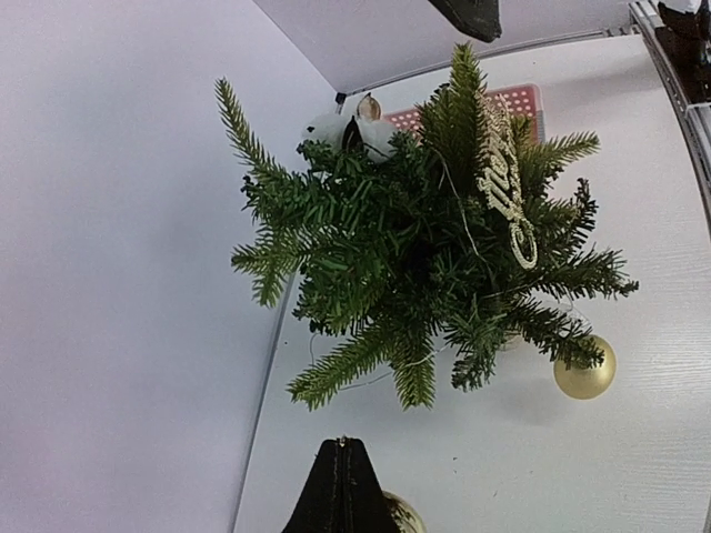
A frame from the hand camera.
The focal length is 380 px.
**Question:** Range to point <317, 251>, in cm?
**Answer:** 20.4 centimetres

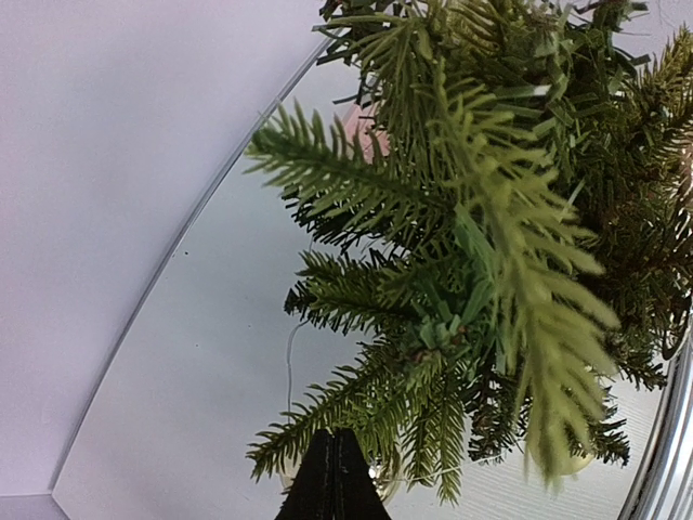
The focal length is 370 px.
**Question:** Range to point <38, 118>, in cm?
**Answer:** 28.0 centimetres

